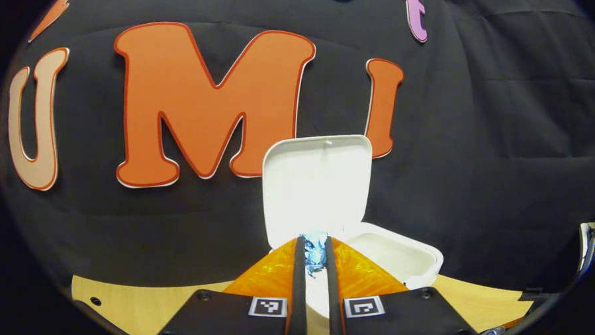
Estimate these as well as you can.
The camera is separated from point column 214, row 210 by three hundred fifty-seven millimetres.
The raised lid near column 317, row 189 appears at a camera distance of three hundred one millimetres.
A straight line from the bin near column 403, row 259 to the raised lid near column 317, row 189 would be one hundred ninety-nine millimetres long.
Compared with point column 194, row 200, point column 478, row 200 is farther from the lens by two hundred one millimetres.
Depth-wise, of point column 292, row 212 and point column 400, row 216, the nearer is point column 292, row 212.
